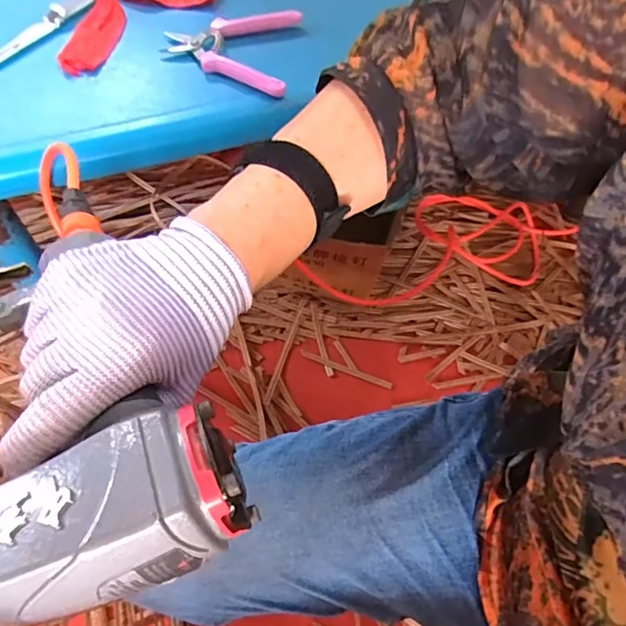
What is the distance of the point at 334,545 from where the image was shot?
0.357 m

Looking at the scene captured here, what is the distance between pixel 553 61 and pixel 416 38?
83 mm

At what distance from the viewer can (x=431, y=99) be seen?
30.0cm

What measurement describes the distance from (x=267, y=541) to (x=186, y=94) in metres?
0.440

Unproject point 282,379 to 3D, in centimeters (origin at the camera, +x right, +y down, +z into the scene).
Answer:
(-5.7, 12.6, 91.3)

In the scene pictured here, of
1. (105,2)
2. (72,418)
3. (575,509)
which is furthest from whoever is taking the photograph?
(105,2)

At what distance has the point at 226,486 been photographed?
179mm

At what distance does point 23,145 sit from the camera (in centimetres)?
48.0

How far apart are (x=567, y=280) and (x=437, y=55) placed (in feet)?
2.861

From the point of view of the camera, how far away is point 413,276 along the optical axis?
1025 mm

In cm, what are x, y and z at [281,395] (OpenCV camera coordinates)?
(-5.9, 15.5, 90.1)

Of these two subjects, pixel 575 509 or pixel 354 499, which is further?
pixel 354 499

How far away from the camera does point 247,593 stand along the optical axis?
356 millimetres

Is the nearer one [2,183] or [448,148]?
[448,148]

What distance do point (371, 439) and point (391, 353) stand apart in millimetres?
568

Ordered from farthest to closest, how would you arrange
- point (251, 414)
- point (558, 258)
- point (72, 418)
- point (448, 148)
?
1. point (558, 258)
2. point (251, 414)
3. point (448, 148)
4. point (72, 418)

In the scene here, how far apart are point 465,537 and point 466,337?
63.8cm

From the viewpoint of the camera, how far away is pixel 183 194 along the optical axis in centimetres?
102.8

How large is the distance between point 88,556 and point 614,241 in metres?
0.265

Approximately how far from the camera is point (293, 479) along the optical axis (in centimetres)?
36.8

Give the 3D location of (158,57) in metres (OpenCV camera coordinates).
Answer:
(-0.167, -0.273, 0.546)

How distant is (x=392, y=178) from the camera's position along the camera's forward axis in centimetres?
31.8

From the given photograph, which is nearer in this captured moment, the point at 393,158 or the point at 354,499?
the point at 393,158
